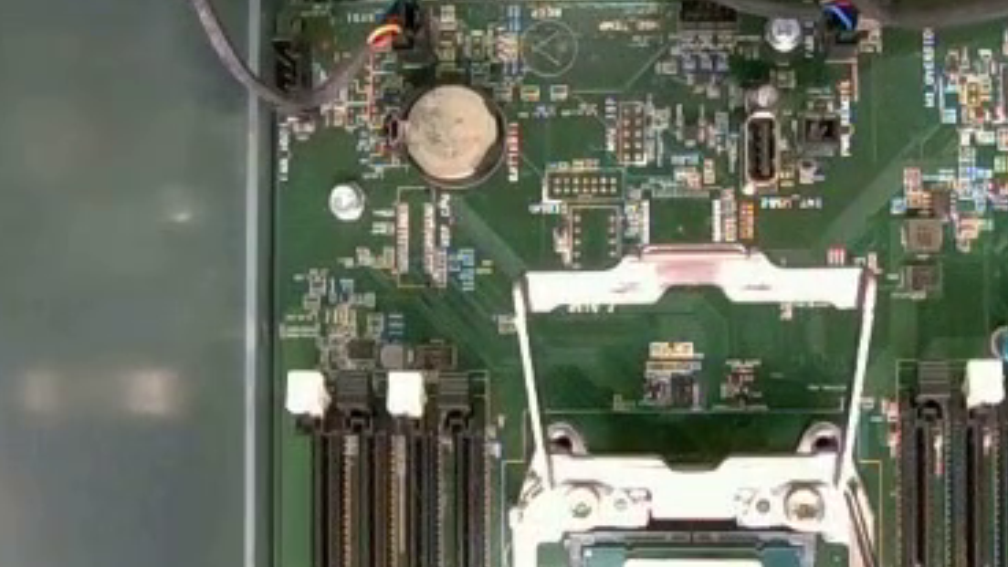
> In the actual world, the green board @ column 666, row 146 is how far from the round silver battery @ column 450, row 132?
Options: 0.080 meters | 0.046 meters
0.046 meters
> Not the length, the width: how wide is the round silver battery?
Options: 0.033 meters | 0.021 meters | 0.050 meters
0.021 meters
